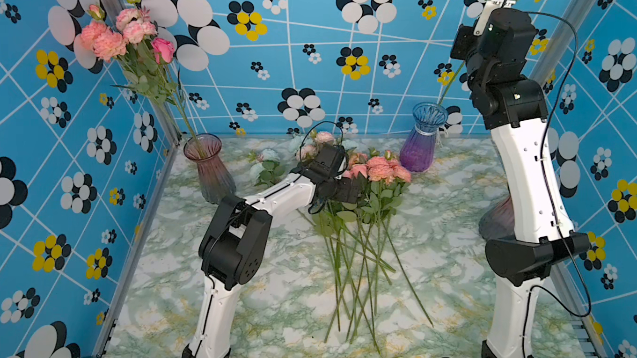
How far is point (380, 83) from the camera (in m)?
1.105
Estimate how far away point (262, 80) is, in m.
1.096
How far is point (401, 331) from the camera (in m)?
0.823
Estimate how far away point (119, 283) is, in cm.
94.3
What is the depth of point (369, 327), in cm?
81.7
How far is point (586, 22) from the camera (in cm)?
88.7
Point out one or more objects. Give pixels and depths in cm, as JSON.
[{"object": "large pink carnation stem", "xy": [102, 42], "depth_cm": 74.5}, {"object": "magenta pink rose stem", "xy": [163, 49], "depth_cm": 79.8}, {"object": "pink grey ribbed glass vase", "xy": [218, 187], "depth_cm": 99.2}, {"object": "purple blue ribbed glass vase", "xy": [418, 149], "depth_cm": 119.1}]
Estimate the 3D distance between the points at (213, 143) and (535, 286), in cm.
78.9
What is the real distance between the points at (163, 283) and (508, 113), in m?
0.875
